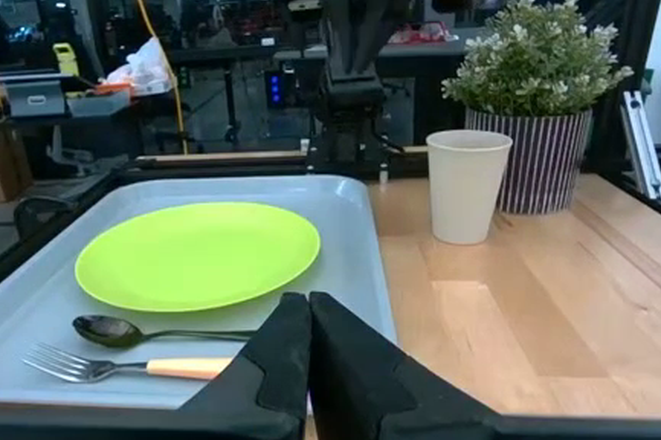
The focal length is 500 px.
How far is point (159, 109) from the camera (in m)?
2.384
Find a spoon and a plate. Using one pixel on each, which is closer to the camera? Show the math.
Spoon: at (109, 330), depth ≈ 39.2 cm
Plate: at (193, 255), depth ≈ 53.7 cm
Depths: 39.2 < 53.7
Answer: spoon
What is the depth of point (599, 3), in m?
0.633
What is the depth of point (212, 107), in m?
3.348
